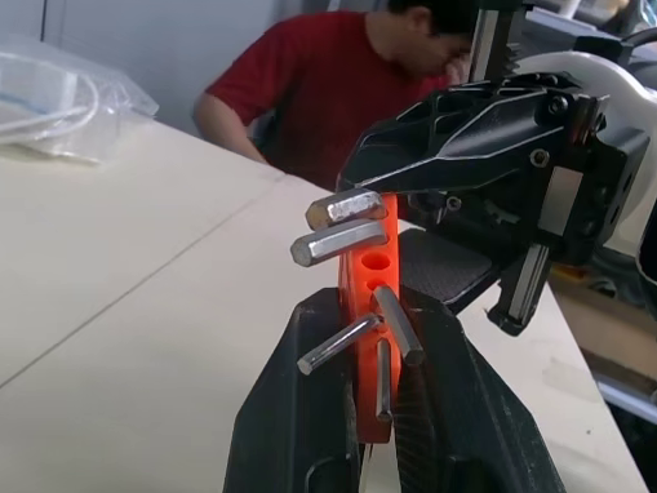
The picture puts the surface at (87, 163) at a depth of 52.1 cm.
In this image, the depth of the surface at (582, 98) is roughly 12.6 cm.
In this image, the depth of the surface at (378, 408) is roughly 7.5 cm.
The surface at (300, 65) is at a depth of 98.5 cm.
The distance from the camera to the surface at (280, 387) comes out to 6.5 cm.
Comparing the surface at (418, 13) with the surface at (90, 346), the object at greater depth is the surface at (418, 13).
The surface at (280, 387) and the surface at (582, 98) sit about 10.6 cm from each other.
